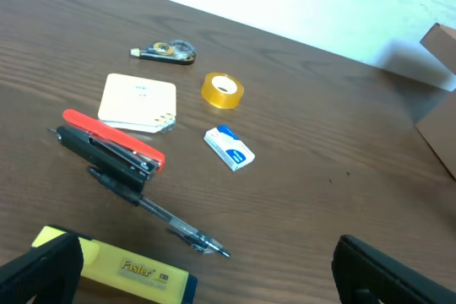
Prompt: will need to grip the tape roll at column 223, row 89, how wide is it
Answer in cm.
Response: approx. 5.3cm

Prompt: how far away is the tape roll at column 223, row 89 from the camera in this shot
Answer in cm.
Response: approx. 35.8cm

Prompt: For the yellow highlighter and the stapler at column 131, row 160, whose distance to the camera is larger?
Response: the stapler

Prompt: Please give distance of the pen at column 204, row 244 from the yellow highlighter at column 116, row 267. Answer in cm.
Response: approx. 7.2cm

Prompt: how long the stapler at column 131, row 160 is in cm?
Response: approx. 9.6cm

